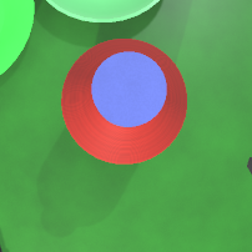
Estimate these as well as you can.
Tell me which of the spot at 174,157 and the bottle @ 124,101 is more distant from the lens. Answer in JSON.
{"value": "spot at 174,157"}
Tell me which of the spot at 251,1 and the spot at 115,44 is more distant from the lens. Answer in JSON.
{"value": "spot at 251,1"}
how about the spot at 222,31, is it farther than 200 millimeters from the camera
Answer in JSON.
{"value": true}
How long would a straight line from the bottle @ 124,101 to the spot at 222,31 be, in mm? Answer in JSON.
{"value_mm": 201}
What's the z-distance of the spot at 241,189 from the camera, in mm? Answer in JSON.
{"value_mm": 296}
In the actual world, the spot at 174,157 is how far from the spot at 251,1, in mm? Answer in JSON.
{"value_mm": 164}
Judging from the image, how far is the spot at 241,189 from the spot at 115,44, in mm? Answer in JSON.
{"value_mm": 190}
